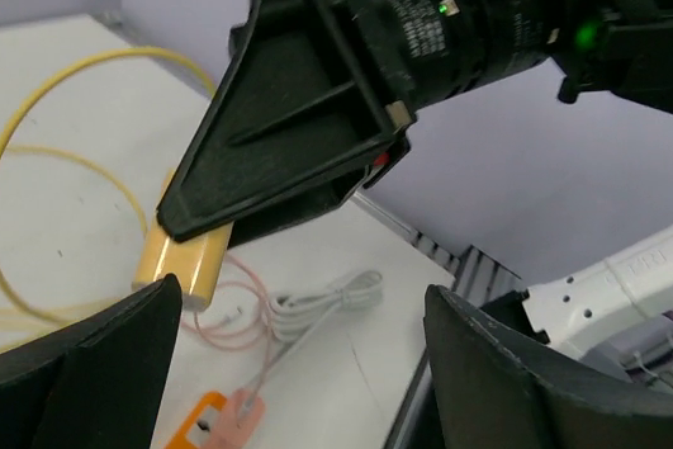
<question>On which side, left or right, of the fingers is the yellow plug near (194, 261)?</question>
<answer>Looks like left.</answer>
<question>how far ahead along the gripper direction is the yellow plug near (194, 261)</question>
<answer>About 15 mm, forward only.</answer>
